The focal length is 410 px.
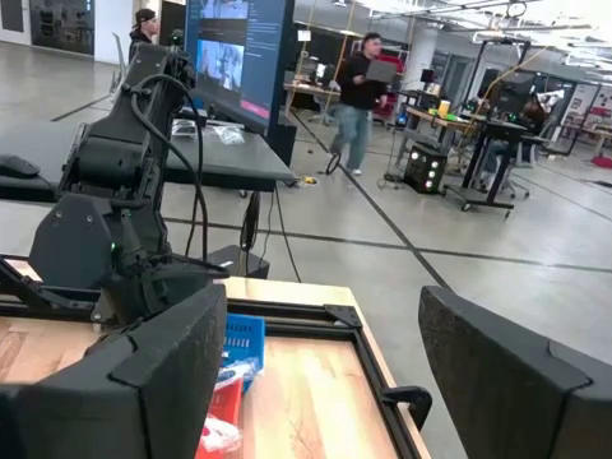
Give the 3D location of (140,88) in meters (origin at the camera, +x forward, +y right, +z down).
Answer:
(0.447, -0.182, -0.155)

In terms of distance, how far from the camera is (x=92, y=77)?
5439 mm

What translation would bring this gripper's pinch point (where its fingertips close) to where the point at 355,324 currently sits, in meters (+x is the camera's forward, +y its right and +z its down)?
(0.620, 0.080, 0.147)

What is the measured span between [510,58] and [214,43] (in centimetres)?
533.4

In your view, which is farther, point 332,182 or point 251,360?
point 332,182

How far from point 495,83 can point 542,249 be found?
5.500 feet

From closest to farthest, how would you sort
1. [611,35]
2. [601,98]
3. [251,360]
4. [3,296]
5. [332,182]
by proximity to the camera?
[251,360] → [3,296] → [332,182] → [611,35] → [601,98]

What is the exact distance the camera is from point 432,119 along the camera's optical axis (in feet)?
16.404

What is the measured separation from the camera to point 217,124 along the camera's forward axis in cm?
140.1

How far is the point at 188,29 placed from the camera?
1263mm

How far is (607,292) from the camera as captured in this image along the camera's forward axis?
3.314 m

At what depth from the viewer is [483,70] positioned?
5.461 metres

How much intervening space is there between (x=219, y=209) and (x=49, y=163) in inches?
91.13

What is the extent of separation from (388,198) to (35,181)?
12.531 feet

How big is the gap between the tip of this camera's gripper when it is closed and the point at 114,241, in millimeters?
319

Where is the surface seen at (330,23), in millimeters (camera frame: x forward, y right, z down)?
(5457, 318, -2698)

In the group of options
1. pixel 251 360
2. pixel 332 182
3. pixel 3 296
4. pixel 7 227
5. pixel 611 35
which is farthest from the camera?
pixel 611 35

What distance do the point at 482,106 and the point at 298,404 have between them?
4.462 m

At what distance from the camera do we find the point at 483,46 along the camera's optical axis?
524.2cm

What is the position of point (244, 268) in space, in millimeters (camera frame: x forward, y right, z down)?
(1700, -257, 161)

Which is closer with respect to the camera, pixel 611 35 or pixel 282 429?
pixel 282 429

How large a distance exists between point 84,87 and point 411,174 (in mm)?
4177

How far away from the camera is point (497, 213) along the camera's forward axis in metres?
4.626

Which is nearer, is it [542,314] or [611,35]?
[542,314]

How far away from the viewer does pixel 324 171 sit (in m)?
4.817

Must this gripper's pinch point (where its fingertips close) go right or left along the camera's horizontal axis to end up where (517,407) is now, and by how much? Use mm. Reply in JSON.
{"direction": "right", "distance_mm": 30}

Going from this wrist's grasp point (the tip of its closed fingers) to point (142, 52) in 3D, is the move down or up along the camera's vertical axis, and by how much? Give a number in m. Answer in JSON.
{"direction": "up", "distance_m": 0.229}
